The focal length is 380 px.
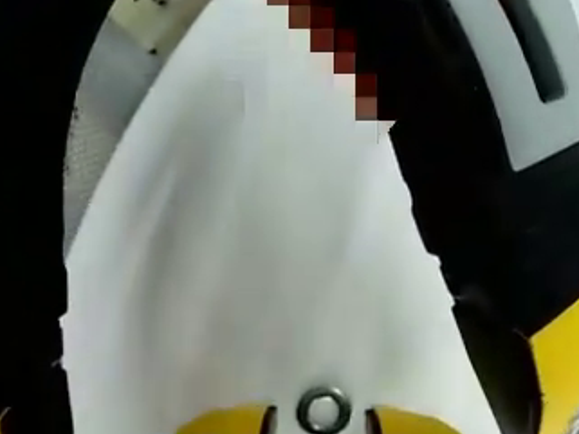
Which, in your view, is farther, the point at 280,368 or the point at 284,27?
the point at 284,27

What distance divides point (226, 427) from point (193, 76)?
0.157 metres

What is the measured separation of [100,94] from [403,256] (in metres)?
0.160

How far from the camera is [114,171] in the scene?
0.162 metres

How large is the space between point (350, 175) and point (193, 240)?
2.64 inches

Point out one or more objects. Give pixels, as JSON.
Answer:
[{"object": "small silver metal ring washer", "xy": [323, 413]}]

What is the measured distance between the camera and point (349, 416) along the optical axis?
119 millimetres

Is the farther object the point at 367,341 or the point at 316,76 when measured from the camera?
the point at 316,76

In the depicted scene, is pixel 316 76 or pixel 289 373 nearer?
pixel 289 373

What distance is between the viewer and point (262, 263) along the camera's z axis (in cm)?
14.1

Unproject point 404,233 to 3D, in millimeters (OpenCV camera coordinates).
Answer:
(44, 6, 141)

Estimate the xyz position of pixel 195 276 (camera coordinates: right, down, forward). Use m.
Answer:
(-0.036, 0.022, 0.141)

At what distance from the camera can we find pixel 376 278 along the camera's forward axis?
5.35 inches

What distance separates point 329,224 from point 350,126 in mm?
45

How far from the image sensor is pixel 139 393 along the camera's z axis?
0.416 ft

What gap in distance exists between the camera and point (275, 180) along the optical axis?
15.3 cm

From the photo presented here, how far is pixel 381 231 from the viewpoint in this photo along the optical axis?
0.142 meters

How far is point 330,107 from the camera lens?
0.538 ft
